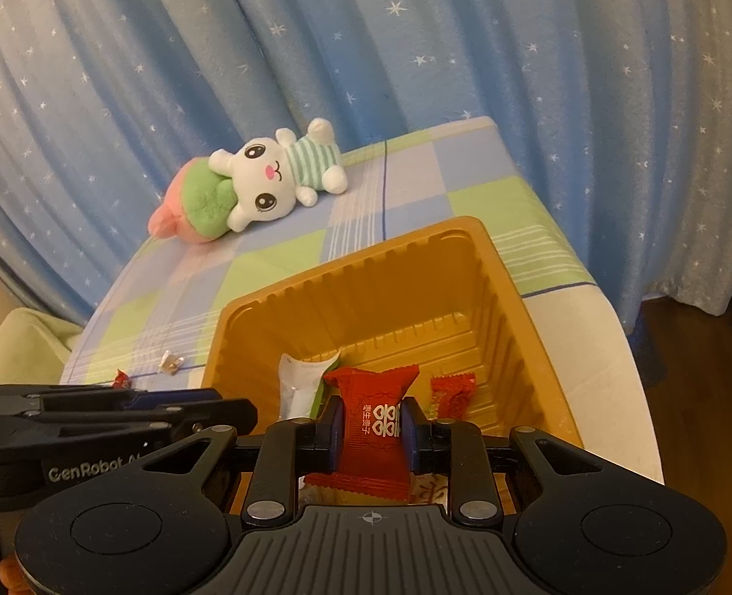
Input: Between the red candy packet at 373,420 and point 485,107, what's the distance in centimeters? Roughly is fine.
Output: ~60 cm
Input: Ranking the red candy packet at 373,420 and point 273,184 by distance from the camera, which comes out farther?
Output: Point 273,184
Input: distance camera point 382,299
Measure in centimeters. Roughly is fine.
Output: ~27 cm
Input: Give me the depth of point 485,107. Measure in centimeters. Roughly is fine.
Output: ~55 cm
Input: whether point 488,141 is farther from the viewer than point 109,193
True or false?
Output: False
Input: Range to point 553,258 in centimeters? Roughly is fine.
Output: ~27 cm
